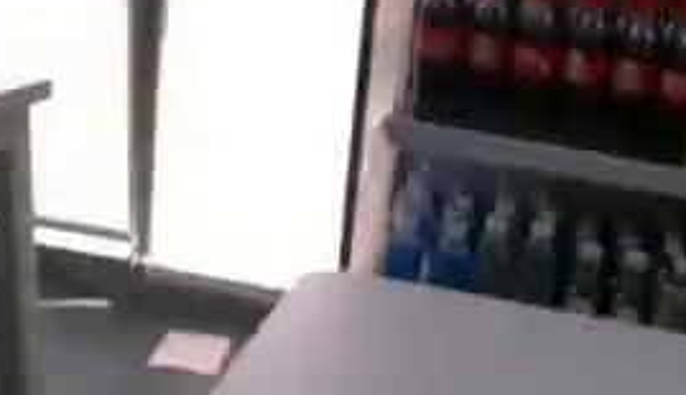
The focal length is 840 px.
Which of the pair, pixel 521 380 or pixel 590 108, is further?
pixel 590 108

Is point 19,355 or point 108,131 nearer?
point 19,355

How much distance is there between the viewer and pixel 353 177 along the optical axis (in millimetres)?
1215

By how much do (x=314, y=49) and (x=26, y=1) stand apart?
2.290 ft

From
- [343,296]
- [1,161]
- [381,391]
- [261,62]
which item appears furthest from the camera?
[261,62]

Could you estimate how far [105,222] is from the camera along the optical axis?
88.08 inches

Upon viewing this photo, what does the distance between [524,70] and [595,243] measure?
0.301 m

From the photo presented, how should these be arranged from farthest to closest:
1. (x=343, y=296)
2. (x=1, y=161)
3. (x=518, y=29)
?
(x=518, y=29)
(x=1, y=161)
(x=343, y=296)

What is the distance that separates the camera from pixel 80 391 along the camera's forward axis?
1.846 m

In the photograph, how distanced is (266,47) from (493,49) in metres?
0.863

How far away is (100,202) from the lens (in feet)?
7.295

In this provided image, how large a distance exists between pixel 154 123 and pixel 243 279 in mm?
435

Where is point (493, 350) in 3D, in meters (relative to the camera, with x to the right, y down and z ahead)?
(0.087, 0.088, 0.472)

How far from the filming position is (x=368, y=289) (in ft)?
1.766

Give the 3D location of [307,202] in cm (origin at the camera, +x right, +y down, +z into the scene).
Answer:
(-7.9, 1.6, 207.4)

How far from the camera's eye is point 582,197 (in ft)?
4.781

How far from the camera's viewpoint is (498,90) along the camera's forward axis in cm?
125.5

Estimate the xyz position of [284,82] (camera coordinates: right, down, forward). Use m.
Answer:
(-0.126, -0.258, 2.006)

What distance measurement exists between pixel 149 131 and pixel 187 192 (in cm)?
17.3

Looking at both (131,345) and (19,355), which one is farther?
(131,345)

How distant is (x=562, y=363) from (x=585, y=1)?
0.881 metres

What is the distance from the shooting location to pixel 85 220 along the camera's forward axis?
2253 mm

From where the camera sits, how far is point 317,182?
2.052 meters
